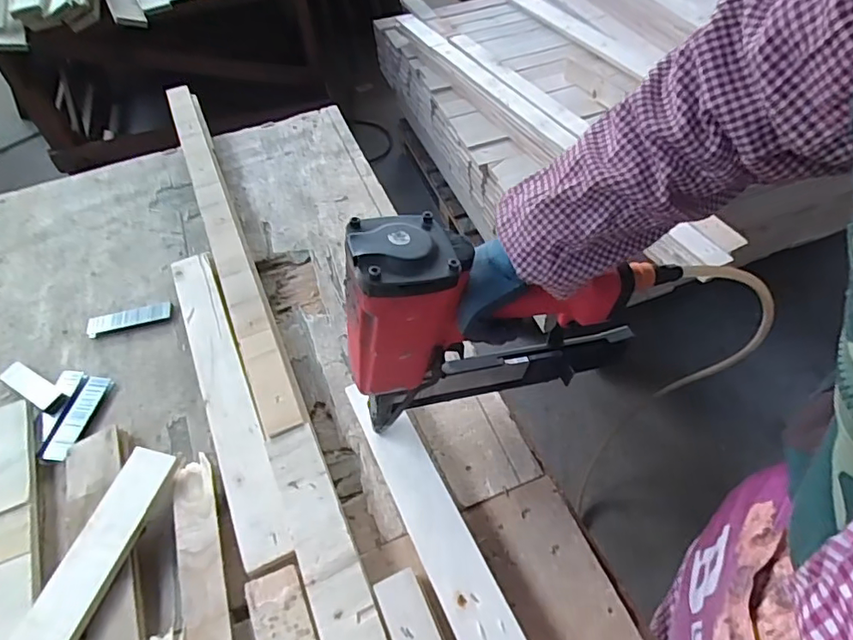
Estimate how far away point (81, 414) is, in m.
0.62
